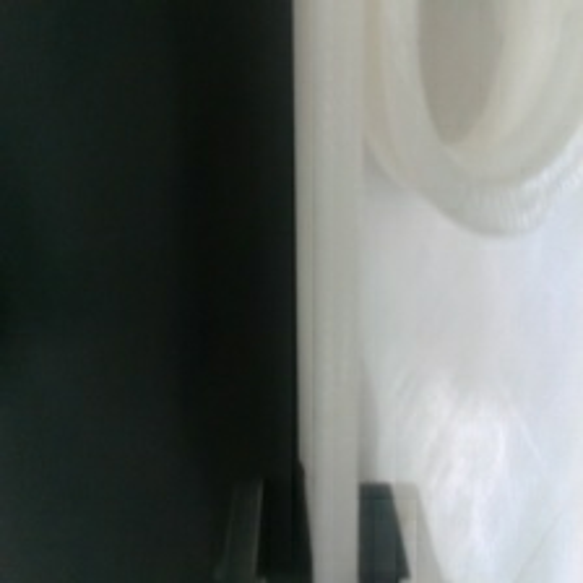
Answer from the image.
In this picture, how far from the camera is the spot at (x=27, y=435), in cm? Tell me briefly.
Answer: That's 9.0 cm.
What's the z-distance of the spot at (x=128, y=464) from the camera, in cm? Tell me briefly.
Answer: I'd say 9.2 cm.
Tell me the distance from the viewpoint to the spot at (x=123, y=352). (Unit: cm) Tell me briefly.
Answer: About 8.9 cm from the camera.
